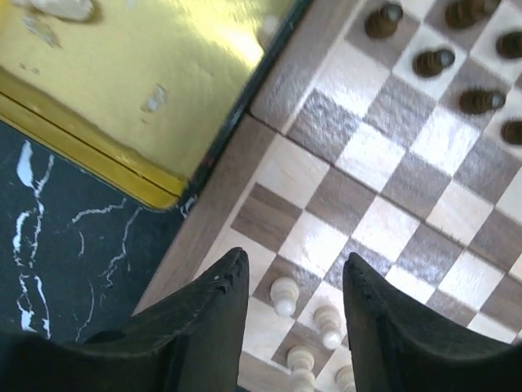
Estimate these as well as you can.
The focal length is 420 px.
How far are the tips of the gripper jaws from the shiny gold tray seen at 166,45? Use meters. -> Approximately 0.158 meters.
Relative to my fingertips, how far to the side is the board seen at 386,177? Use meters. -> From here, 0.050 meters right.
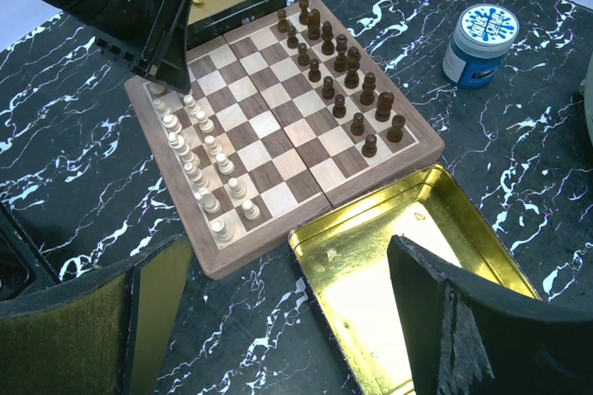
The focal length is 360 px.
How far are the tips of the gripper jaws from the board seen at 291,147? Use meters. -> Approximately 0.259 meters.
Relative to my fingertips, how far to the side is the shiny gold tray seen at 422,209? Use meters. -> From here, 0.134 meters right.
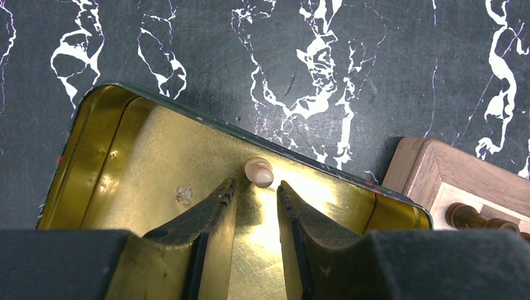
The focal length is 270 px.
How far are the tips of the gripper jaws from the shiny gold tray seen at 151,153? Use meters. -> Approximately 0.065 meters.
